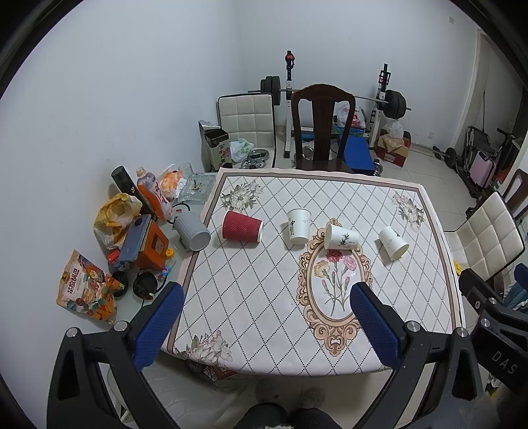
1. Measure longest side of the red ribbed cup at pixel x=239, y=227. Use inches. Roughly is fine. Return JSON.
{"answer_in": 4}
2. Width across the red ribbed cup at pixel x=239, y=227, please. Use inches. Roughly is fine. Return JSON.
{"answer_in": 3}
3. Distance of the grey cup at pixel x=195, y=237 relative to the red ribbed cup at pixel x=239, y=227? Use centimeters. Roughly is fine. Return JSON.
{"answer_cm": 13}
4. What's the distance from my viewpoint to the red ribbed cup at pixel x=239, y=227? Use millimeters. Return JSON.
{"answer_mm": 565}
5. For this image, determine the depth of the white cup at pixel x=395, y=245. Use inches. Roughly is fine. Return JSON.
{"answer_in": 19}
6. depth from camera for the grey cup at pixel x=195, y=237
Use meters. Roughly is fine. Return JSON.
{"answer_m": 0.56}
